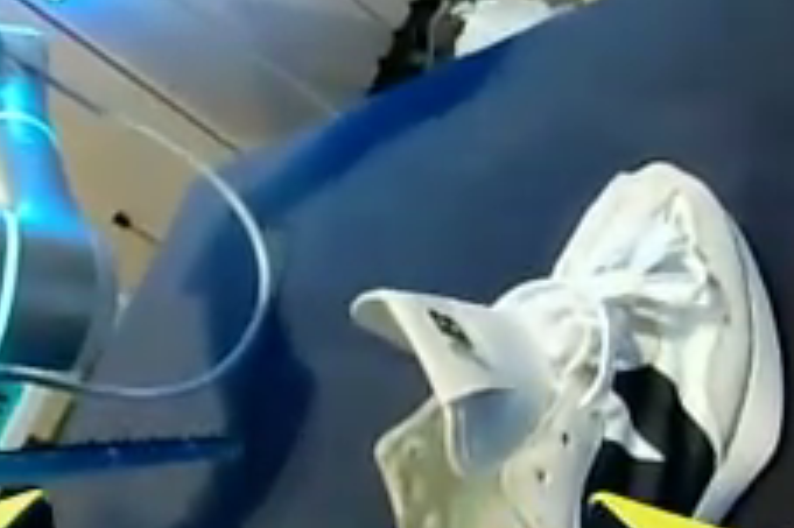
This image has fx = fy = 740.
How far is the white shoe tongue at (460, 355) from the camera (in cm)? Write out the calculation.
Actual size ~ 5.5 cm
Endpoints: (419, 294), (519, 441)
Size in pixels = sqrt((519 - 419)**2 + (441 - 294)**2) = 178 px
Depth = focal length * actual size / size in pixels = 740 * 5.5 / 178 = 22.9 cm
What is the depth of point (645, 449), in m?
0.23
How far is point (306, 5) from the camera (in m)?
2.63
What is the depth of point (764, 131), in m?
0.34
